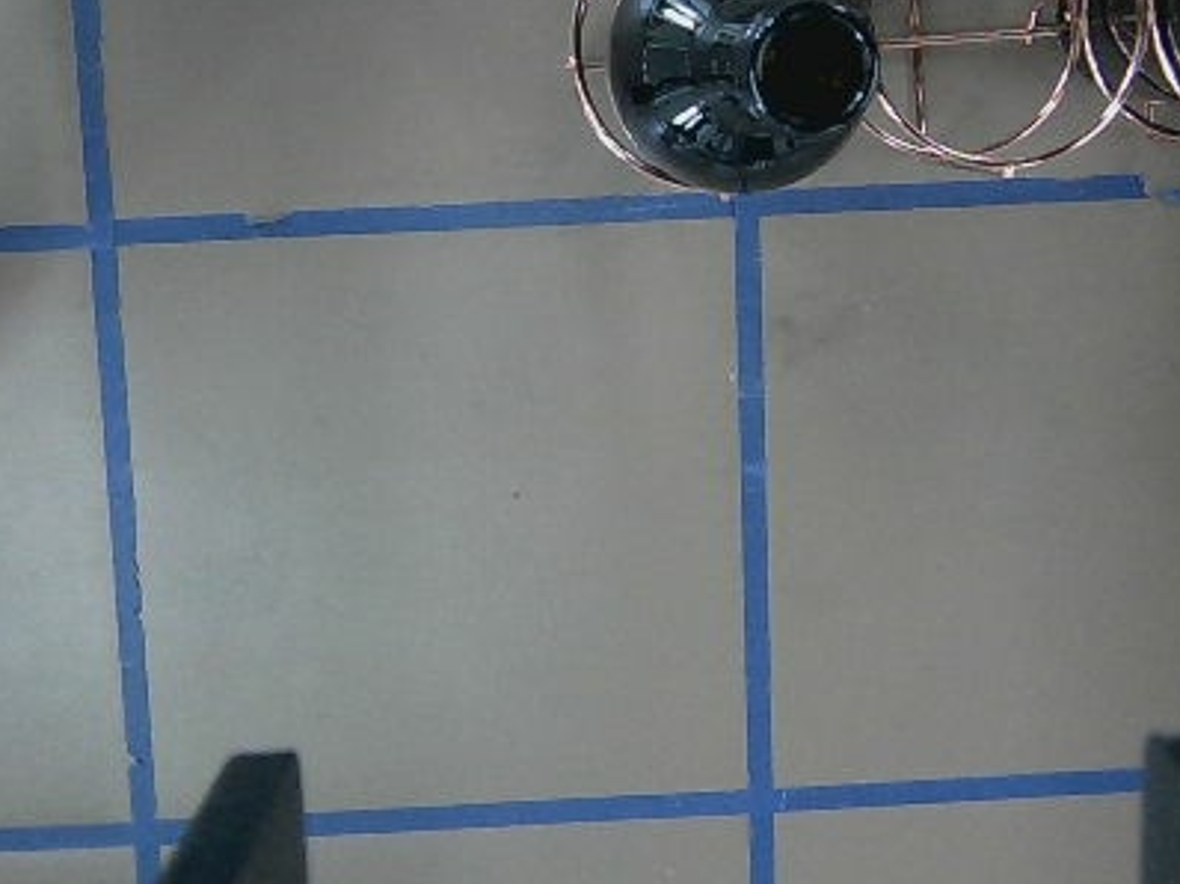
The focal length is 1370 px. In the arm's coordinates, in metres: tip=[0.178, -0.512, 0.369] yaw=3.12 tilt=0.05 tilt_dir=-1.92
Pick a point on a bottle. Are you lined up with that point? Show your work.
Bottle: pixel (745, 57)
Going straight down, the gripper lands at: (631, 376)
Error right in the picture ≈ 0.018 m
Error up in the picture ≈ 0.094 m
Picture right, in the arm's axes = (cos(yaw), sin(yaw)) = (cos(3.12), sin(3.12)) = (-1.000, 0.022)
Picture up, in the arm's axes = (-sin(yaw), cos(yaw)) = (-0.022, -1.000)
Move = error right * picture right + error up * picture up = 0.018 * (-1.000, 0.022) + 0.094 * (-0.022, -1.000) = (-0.020, -0.094) m
Target = tip + move = (0.178, -0.512) + (-0.020, -0.094) = (0.158, -0.606) m
Distance to move = sqrt((-0.020)^2 + (-0.094)^2) = 0.096 m
Lined up (within 0.02 m)? 0.096 >= 0.02, so no
